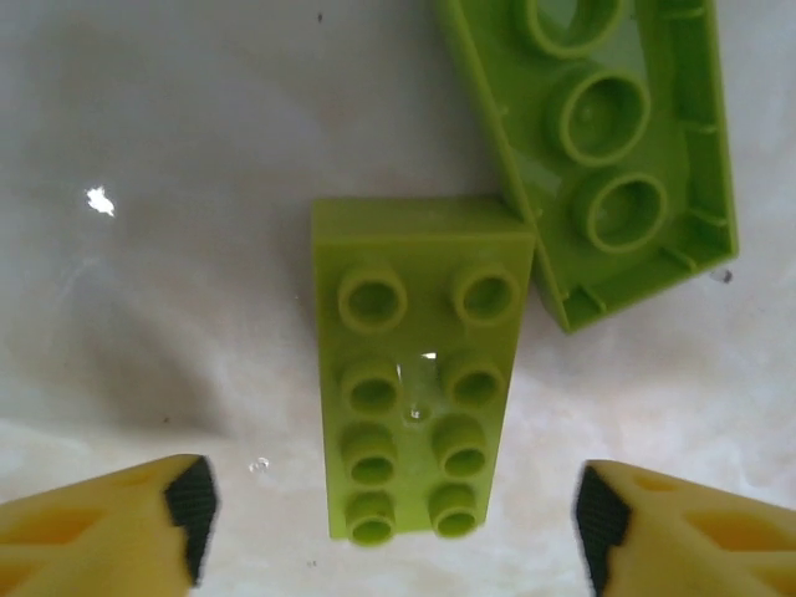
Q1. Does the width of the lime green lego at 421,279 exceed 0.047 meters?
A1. No.

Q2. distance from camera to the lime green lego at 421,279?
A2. 0.07 meters.

